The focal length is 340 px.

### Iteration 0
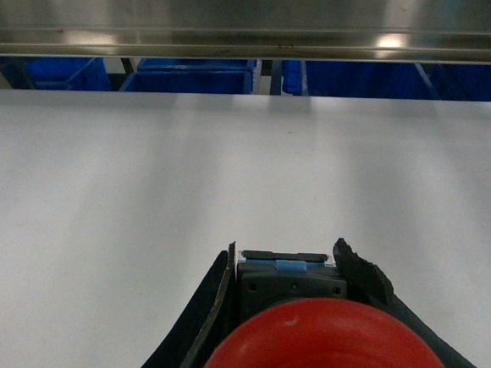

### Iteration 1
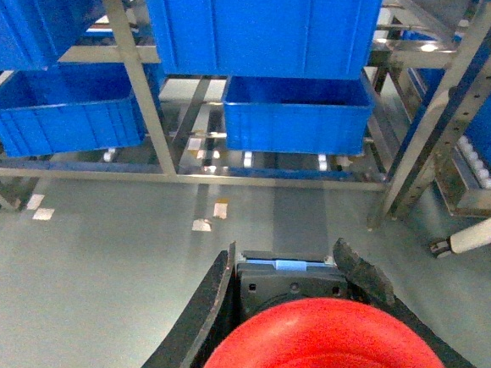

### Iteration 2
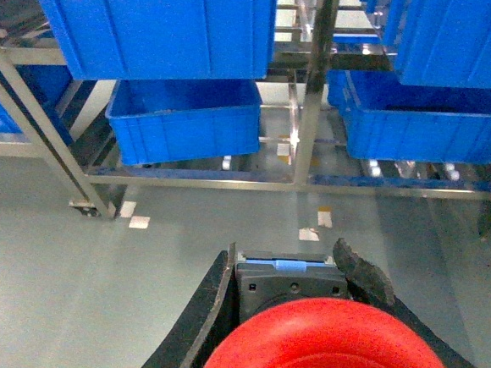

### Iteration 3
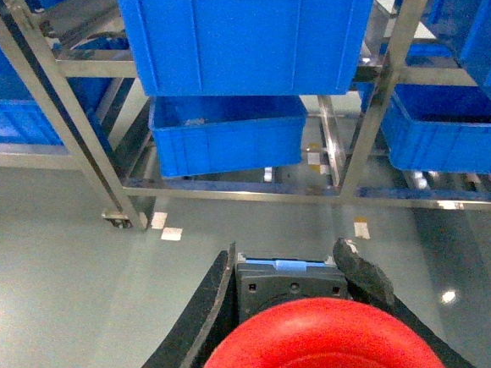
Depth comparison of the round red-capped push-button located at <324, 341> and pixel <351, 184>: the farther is pixel <351, 184>.
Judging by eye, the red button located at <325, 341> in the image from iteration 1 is 6.2 cm from the camera.
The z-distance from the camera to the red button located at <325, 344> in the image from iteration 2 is 5.9 cm.
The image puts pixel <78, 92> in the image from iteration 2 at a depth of 109.7 cm.
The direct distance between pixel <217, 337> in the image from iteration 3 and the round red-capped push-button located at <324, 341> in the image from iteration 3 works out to 2.2 cm.
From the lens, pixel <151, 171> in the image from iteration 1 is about 103.0 cm away.
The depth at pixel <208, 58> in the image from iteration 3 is 48.8 cm.
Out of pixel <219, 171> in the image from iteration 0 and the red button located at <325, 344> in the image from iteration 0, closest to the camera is the red button located at <325, 344> in the image from iteration 0.
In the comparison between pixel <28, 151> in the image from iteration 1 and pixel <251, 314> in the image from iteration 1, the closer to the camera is pixel <251, 314> in the image from iteration 1.
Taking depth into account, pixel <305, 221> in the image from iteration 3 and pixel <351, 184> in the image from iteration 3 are 35.7 cm apart.
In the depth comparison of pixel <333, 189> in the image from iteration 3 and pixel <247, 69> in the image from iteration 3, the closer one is pixel <247, 69> in the image from iteration 3.
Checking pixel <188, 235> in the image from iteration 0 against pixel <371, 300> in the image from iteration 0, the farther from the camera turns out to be pixel <188, 235> in the image from iteration 0.
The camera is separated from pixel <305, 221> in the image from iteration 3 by 122.9 cm.
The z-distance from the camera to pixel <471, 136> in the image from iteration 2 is 94.9 cm.
